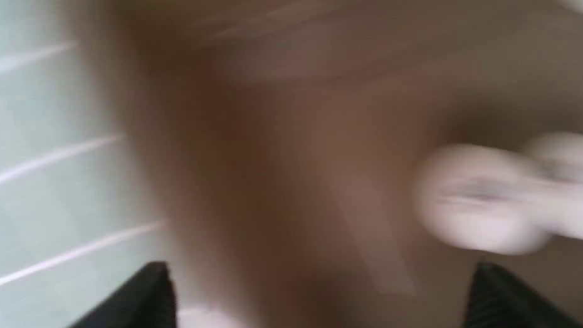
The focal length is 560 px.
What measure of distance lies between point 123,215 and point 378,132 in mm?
112

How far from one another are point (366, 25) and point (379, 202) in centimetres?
7.2

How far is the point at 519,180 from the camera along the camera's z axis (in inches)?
9.20

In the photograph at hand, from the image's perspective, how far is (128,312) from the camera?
3.68 inches

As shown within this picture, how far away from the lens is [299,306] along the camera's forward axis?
0.242m

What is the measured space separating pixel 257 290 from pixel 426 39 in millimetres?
125

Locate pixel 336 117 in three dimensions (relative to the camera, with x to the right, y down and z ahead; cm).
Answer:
(1.8, -1.9, 22.9)

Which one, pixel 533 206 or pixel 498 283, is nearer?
pixel 498 283

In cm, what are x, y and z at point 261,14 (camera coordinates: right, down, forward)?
(-1.2, -6.0, 22.6)

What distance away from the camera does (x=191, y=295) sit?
24.4 centimetres

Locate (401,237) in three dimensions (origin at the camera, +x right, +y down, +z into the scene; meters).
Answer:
(0.046, 0.031, 0.236)

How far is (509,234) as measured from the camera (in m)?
0.236

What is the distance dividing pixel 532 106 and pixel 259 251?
127mm

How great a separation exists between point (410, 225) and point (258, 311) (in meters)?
0.074

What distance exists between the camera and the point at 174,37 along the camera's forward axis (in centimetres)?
22.9

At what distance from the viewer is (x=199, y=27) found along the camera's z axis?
0.228 metres

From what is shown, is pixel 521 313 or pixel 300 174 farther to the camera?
pixel 300 174

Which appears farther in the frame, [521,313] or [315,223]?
[315,223]

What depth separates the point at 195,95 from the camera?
23.2cm

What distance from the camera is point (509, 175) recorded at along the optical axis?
234 millimetres

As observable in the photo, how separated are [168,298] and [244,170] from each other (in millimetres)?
131
